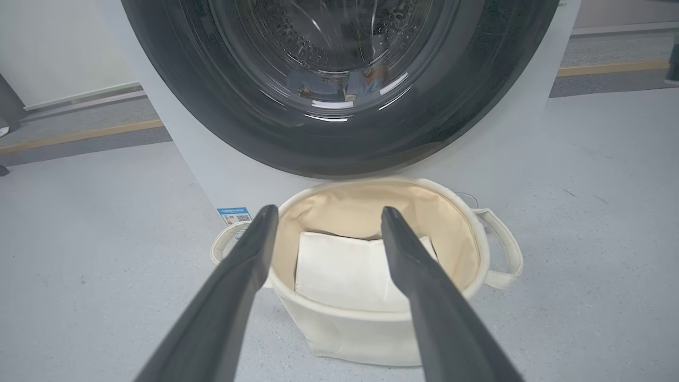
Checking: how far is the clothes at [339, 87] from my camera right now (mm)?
approximately 427 millimetres
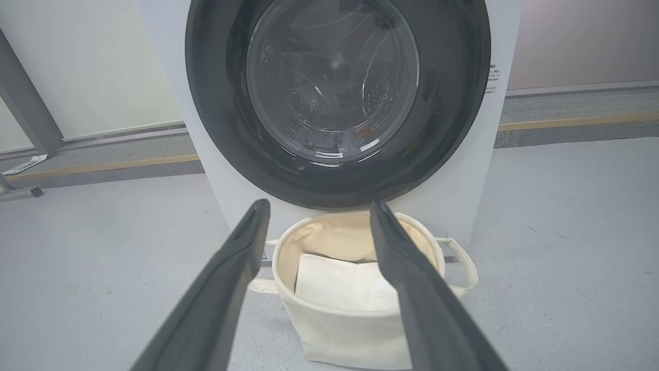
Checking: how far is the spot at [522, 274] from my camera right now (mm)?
approximately 613 millimetres
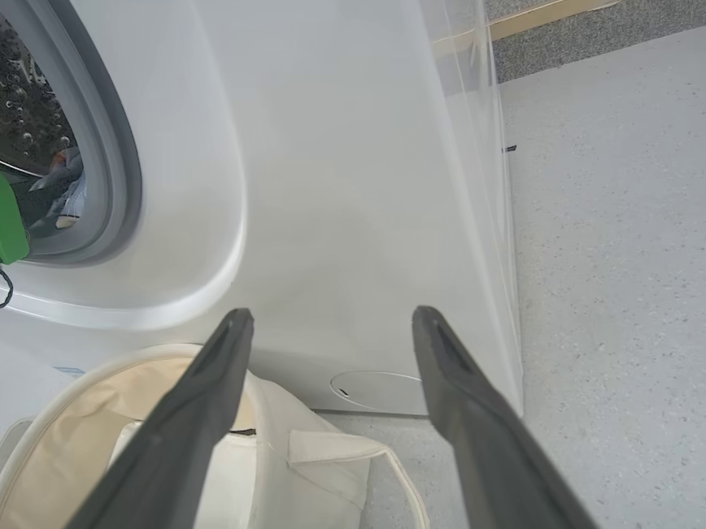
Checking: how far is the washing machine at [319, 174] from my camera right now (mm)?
approximately 171 millimetres
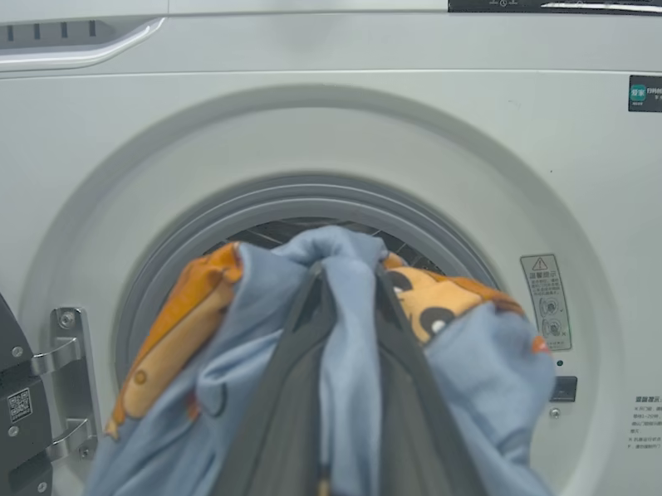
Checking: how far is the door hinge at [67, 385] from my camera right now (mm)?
approximately 355 millimetres
